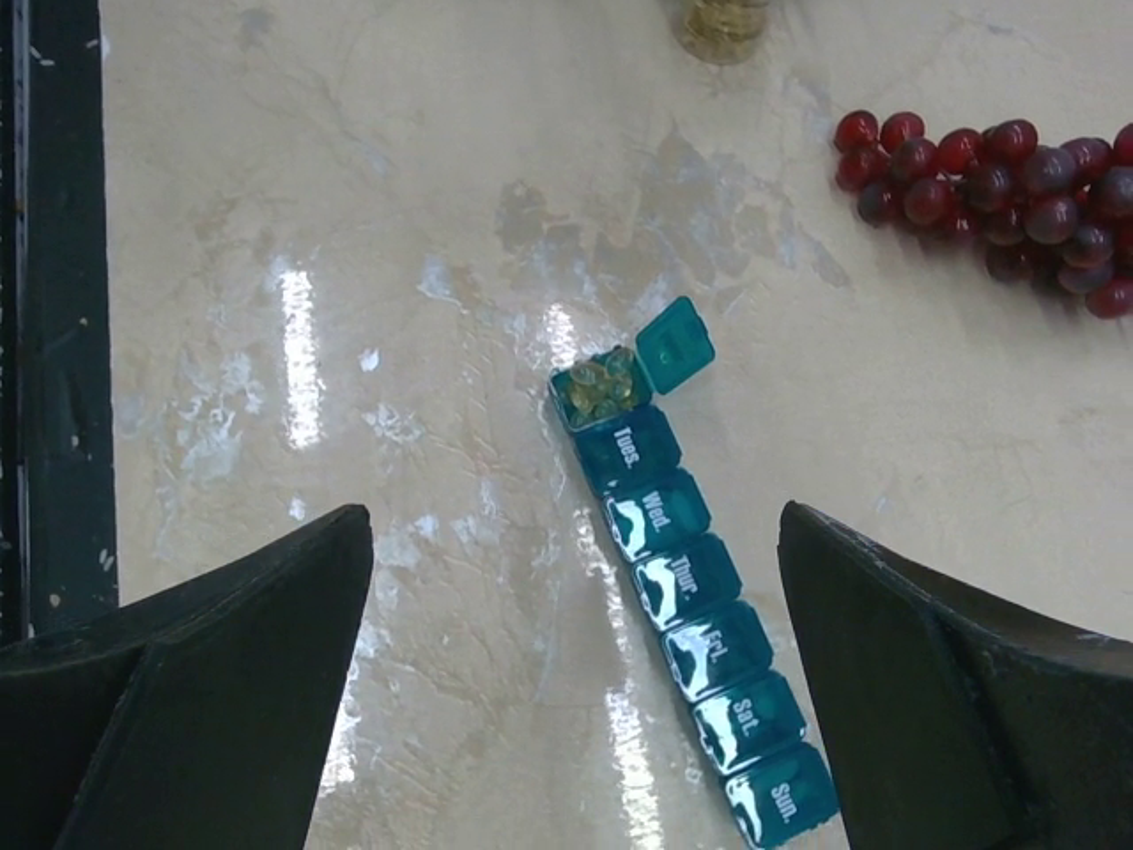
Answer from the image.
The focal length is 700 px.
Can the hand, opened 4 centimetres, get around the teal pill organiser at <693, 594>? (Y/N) Y.
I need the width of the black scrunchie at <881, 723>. Black scrunchie not visible.
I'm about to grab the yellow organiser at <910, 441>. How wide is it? Can't see any yellow organiser.
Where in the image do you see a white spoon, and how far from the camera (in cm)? No white spoon in this image.
